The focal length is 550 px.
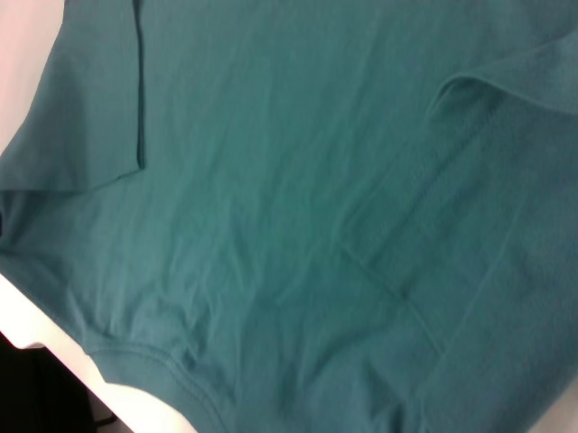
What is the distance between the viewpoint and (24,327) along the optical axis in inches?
20.03

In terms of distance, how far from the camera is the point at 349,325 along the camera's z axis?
28.6 cm

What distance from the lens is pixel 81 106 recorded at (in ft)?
1.61

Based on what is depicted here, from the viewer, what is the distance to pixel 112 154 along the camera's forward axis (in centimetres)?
45.2

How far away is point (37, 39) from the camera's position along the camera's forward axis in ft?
1.80

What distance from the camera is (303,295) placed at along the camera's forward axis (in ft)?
1.00

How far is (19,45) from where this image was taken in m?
0.58

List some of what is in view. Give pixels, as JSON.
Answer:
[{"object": "shirt", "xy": [298, 216]}]
